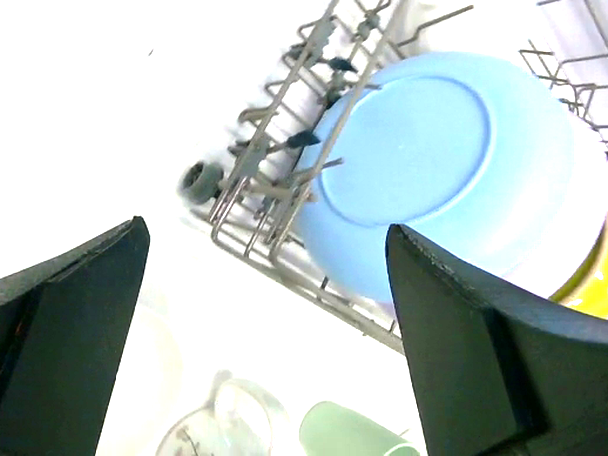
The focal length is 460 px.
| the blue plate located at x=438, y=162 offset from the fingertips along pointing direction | 0.096 meters |
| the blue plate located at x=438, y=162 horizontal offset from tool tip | Right 0.095 meters |
